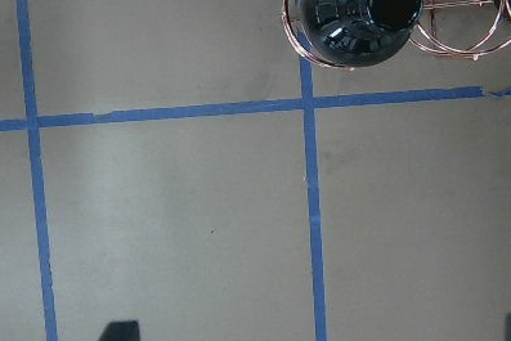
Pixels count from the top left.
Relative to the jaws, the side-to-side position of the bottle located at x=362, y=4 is 1.1 in right.
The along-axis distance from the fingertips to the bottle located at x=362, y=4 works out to 4.8 in.
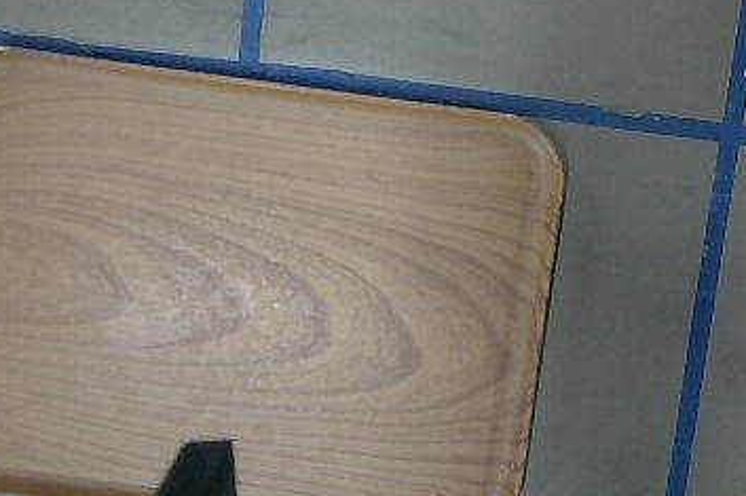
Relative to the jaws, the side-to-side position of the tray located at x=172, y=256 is 6.0 in left.
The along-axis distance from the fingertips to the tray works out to 12.8 in.
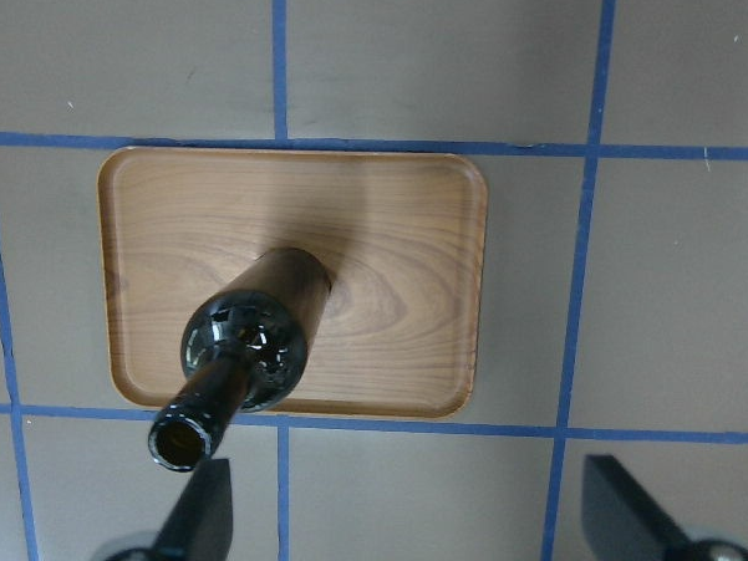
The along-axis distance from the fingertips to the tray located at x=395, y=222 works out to 12.2 in.
